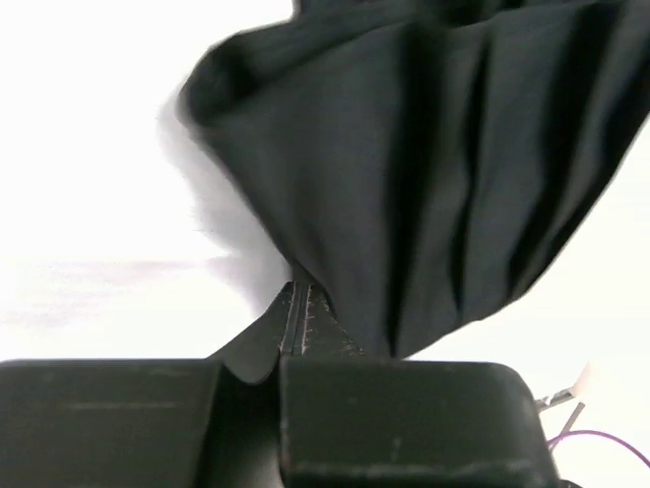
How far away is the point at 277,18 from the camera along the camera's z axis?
0.526 feet

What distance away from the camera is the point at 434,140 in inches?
7.57

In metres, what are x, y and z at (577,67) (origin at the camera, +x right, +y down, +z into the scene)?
(0.142, -0.098, 0.215)

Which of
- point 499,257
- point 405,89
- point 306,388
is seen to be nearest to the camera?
point 306,388

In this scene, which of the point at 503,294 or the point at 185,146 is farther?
the point at 503,294

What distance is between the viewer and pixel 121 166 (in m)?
0.15

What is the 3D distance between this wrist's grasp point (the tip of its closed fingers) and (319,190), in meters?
0.05

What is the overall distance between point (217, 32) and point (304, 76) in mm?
37

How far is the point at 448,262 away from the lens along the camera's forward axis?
23.3 centimetres

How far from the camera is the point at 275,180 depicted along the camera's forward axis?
0.16 meters

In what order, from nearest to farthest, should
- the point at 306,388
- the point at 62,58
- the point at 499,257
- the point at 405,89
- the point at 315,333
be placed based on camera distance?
the point at 306,388
the point at 315,333
the point at 62,58
the point at 405,89
the point at 499,257

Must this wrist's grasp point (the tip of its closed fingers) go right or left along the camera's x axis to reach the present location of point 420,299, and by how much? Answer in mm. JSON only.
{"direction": "right", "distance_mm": 65}

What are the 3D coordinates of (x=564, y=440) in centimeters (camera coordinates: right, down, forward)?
(48.9, 38.2, 78.1)

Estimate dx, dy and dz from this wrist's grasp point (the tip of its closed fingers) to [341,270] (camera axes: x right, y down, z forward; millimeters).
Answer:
(17, -5, 47)

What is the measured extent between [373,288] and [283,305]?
0.10 metres

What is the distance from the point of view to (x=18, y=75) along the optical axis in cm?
12.6

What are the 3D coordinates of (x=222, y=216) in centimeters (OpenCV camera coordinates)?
(-4.4, -1.5, 18.7)

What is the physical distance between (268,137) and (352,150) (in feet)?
0.14

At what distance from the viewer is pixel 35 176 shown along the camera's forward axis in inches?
5.51

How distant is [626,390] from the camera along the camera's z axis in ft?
2.34

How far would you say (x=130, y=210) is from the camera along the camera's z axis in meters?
0.16

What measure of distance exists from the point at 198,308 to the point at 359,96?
0.13 metres

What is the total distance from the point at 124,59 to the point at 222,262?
0.320 feet

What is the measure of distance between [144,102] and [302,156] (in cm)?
6.3

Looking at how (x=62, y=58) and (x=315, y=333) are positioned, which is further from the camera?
(x=62, y=58)

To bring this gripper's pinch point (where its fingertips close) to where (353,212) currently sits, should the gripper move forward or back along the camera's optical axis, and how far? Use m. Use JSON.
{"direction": "forward", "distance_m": 0.038}

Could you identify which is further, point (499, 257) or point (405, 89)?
point (499, 257)
